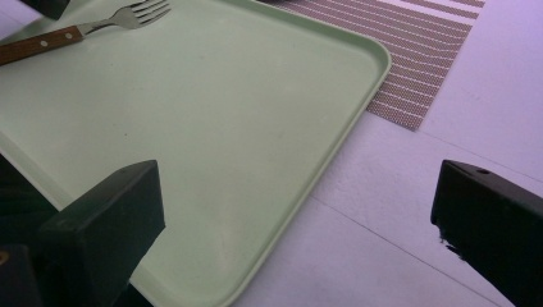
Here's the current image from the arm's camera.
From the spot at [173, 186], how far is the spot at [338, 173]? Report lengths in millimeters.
It comes to 122 millimeters.

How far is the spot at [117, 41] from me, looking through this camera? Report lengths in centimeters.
30.6 centimeters from the camera.

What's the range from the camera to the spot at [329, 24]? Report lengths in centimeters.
27.0 centimeters from the camera.

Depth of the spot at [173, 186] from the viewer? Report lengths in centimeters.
Roughly 20.6 centimeters.

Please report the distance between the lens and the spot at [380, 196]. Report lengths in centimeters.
Around 19.1 centimeters.

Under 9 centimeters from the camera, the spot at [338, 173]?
no

